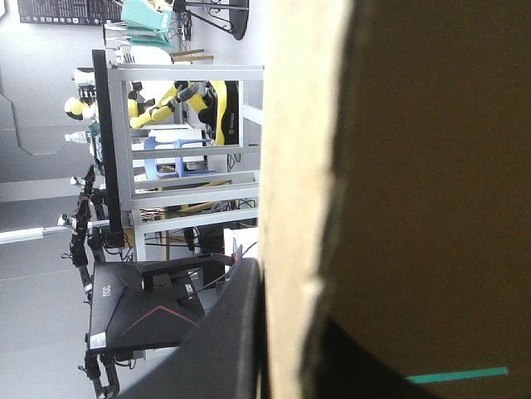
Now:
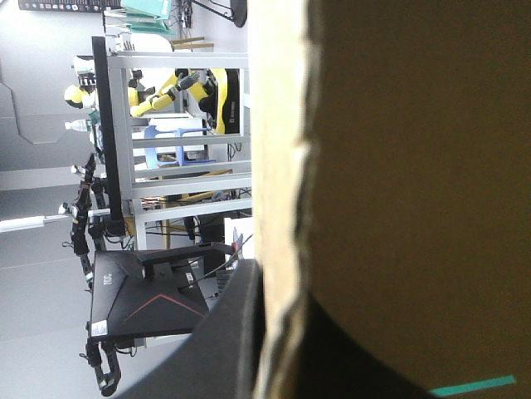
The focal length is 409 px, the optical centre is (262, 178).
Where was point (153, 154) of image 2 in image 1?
[152, 165]
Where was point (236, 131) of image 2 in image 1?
[236, 142]
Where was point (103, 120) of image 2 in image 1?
[103, 131]
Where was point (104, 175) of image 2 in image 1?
[103, 187]
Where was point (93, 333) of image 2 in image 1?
[92, 346]
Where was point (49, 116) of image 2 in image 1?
[49, 128]
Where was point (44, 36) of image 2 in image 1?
[45, 48]
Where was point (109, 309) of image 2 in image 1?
[108, 321]
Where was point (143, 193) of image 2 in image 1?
[143, 204]
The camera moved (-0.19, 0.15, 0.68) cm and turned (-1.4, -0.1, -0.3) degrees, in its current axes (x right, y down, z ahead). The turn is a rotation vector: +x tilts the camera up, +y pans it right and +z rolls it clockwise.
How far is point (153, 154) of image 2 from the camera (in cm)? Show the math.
Same point in image 1: (152, 165)
Lens distortion: small
With the camera's turn undone = (152, 165) rotated by (1.4, 0.1, 0.3) degrees = (153, 154)
Disparity in x = 153 - 153 = 0 px, too small to triangulate
Estimated depth ≈ 392.4 cm
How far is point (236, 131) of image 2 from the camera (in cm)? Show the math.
Same point in image 1: (236, 142)
Lens distortion: small
With the camera's turn undone = (236, 142) rotated by (1.4, 0.1, 0.3) degrees = (237, 132)
Disparity in x = 237 - 236 = 1 px, too small to triangulate
Estimated depth ≈ 332.7 cm
